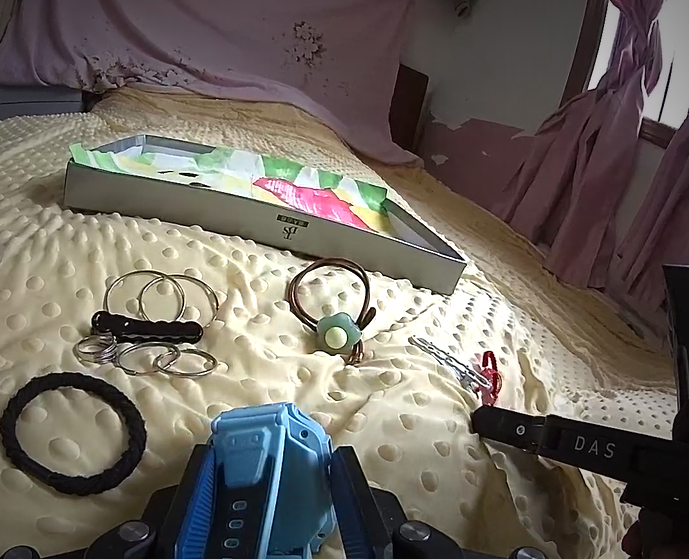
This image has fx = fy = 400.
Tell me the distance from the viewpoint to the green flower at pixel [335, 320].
Estimated at 0.21 m.
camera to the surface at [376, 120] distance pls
It's 1.78 m away.
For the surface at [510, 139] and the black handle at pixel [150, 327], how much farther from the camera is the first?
1.19 m more distance.
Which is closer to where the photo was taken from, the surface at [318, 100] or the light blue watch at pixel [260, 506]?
The nearer one is the light blue watch at pixel [260, 506].
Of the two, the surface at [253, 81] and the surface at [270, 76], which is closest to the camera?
The surface at [253, 81], I think.
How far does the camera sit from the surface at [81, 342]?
It's roughly 0.15 m from the lens.
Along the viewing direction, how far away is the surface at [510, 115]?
Roughly 1.37 m from the viewpoint.
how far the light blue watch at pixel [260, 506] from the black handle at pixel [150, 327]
It comes to 0.12 m.
